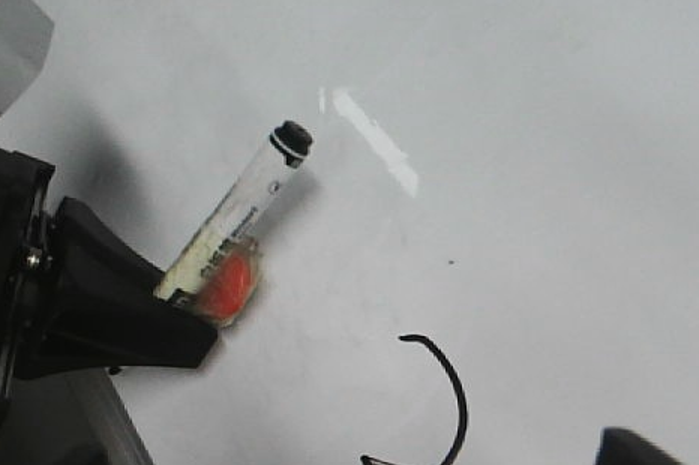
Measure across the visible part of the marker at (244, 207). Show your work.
True size ≈ 8.7 cm
Edge pixels: (172, 304), (304, 129)
Apparent size = √((304 − 172)² + (304 − 129)²) = 219 px
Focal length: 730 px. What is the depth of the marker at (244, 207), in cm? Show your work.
Distance from the camera = focal length × true size / apparent size = 730 × 8.7 / 219 = 29.0 cm
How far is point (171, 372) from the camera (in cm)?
33.6
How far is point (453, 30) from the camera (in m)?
0.288
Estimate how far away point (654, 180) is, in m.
0.245
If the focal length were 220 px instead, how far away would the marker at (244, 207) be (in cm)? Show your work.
Distance from the camera = focal length × true size / apparent size = 220 × 8.7 / 219 = 8.7 cm
